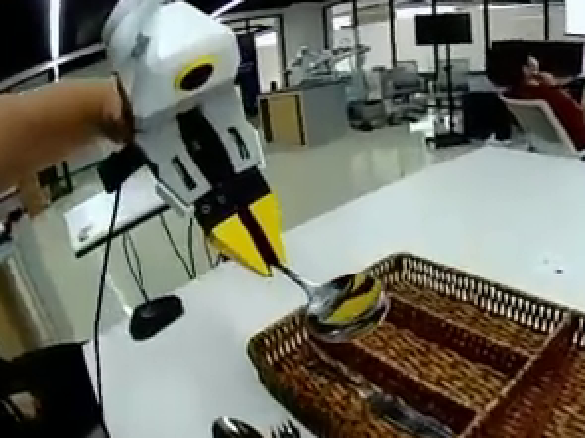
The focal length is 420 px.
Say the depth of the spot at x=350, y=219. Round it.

About 85 cm.

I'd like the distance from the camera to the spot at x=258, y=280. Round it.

Estimated at 70 cm.

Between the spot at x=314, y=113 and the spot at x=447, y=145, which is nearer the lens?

The closer one is the spot at x=447, y=145.

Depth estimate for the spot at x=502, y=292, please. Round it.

The camera is 43 cm from the spot at x=502, y=292.

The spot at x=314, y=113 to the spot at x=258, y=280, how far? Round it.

Looks like 473 cm.

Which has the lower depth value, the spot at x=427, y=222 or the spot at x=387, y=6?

The spot at x=427, y=222 is closer to the camera.

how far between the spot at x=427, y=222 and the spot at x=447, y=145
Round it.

About 390 cm apart.

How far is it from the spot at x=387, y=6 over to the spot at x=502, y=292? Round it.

Just about 653 cm.

